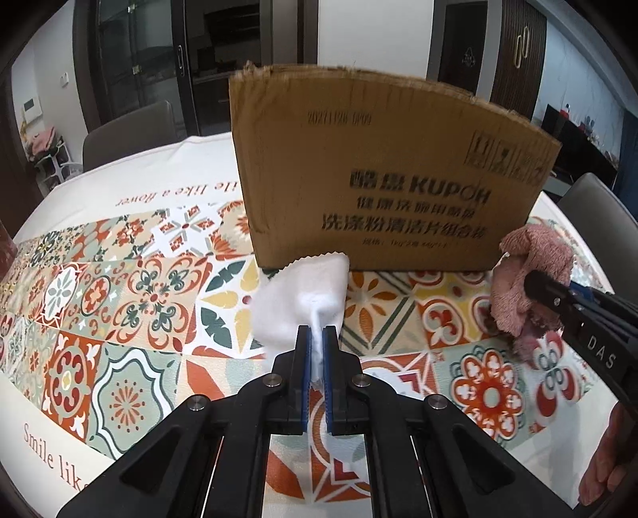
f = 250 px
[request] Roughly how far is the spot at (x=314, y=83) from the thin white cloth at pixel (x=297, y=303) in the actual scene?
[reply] approximately 11.7cm
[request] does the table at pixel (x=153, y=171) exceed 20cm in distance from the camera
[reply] yes
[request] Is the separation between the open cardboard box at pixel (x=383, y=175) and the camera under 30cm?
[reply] yes
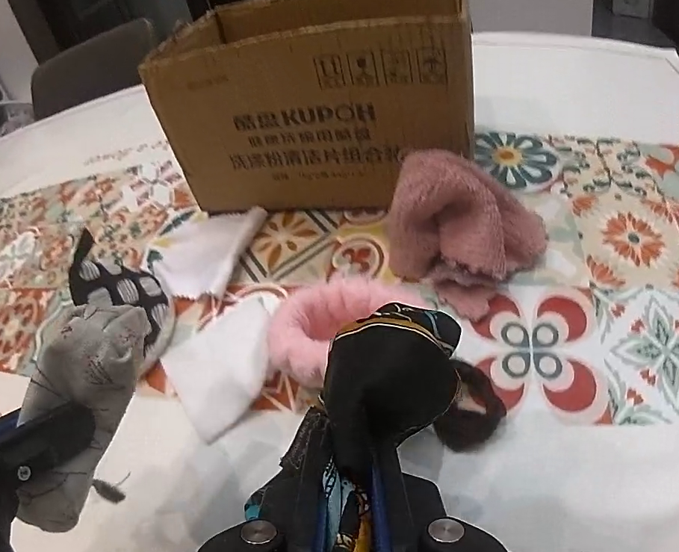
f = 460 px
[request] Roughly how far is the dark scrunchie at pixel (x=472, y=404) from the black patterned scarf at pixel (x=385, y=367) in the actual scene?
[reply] approximately 13.8cm
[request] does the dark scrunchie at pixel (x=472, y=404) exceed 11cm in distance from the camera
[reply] yes
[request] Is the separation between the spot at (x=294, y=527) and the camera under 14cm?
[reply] yes
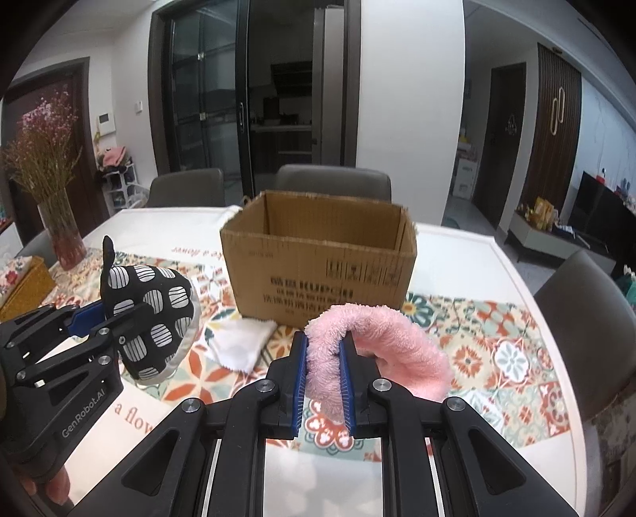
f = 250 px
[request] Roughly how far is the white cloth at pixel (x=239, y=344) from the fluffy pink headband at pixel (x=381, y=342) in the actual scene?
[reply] approximately 25.9cm
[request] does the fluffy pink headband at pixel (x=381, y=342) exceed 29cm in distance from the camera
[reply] no
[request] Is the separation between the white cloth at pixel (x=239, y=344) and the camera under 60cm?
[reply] yes
